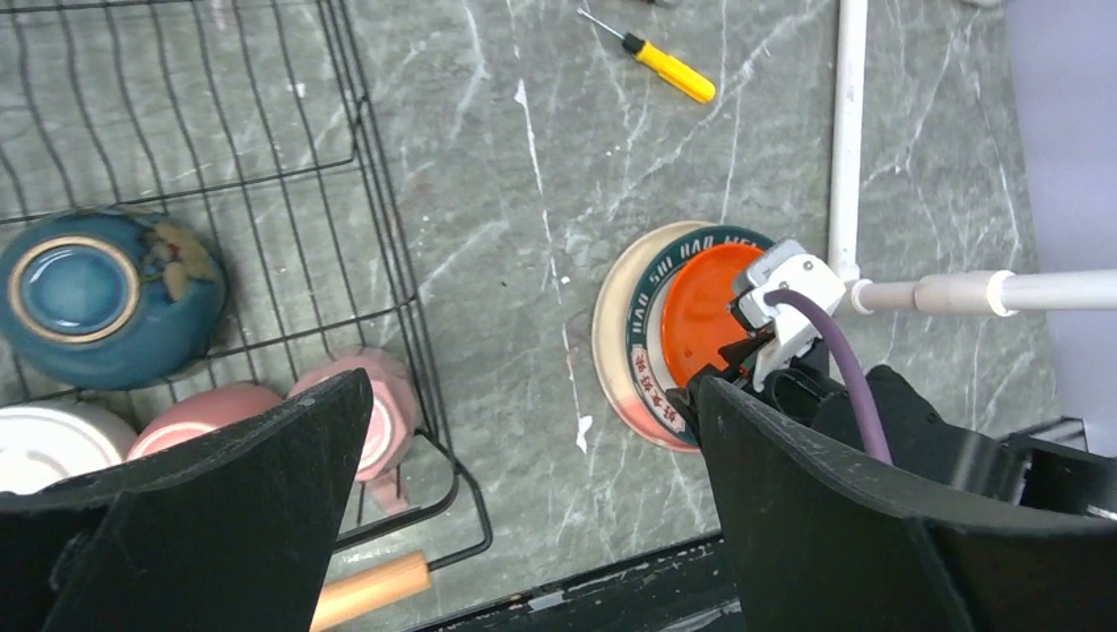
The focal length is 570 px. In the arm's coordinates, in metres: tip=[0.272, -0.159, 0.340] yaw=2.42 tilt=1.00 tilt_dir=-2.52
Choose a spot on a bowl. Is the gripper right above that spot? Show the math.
Bowl: pixel (113, 279)
Going straight down, the gripper lands at: (420, 368)
Error right in the image ≈ -0.182 m
Error up in the image ≈ 0.051 m
Image right, in the arm's axes = (cos(yaw), sin(yaw)) = (cos(2.42), sin(2.42)) = (-0.751, 0.661)
Image up, in the arm's axes = (-sin(yaw), cos(yaw)) = (-0.661, -0.751)
Move = error right × image right + error up × image up = -0.182 × (-0.751, 0.661) + 0.051 × (-0.661, -0.751) = (0.103, -0.159) m
Target = tip + move = (0.272, -0.159) + (0.103, -0.159) = (0.375, -0.318) m
Length of the move = √(0.103² + (-0.159)²) = 0.189 m
Lined up (within 0.02 m)? 0.189 ≥ 0.02, so no
